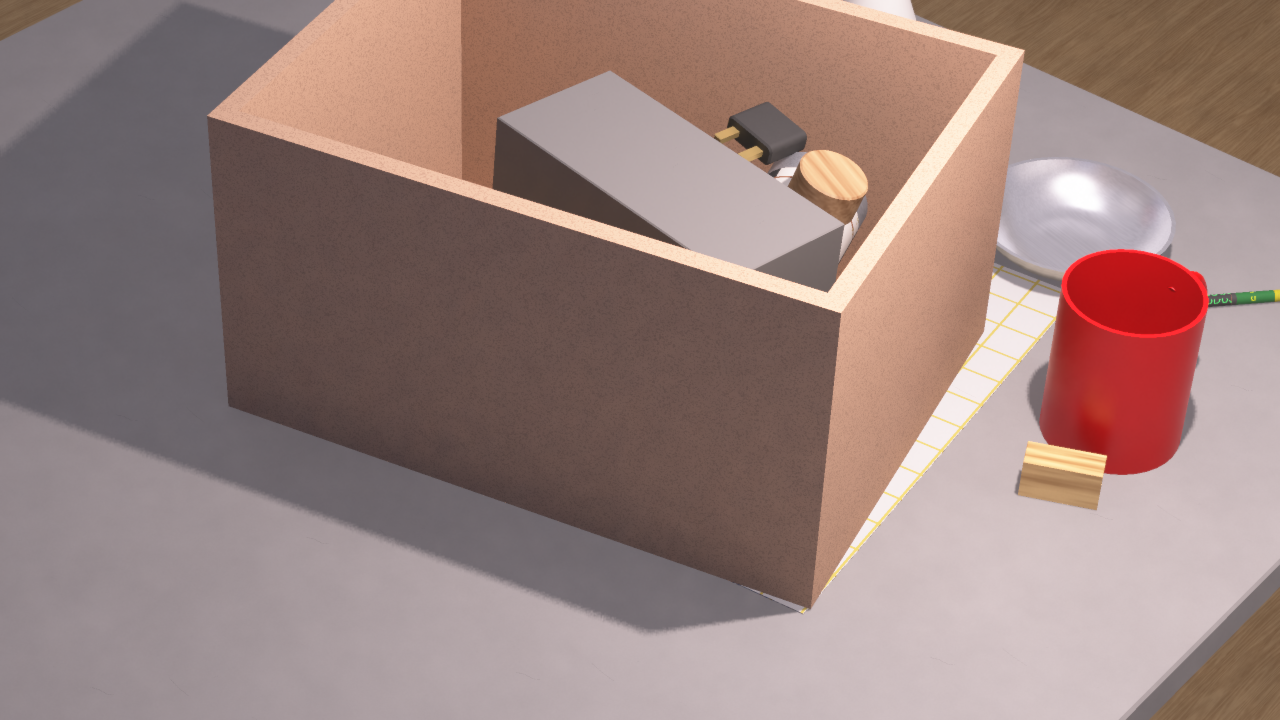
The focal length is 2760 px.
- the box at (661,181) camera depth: 1.63 metres
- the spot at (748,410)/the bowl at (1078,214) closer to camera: the spot at (748,410)
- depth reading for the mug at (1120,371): 1.68 metres
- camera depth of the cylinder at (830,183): 1.68 metres
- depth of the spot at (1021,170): 1.94 metres
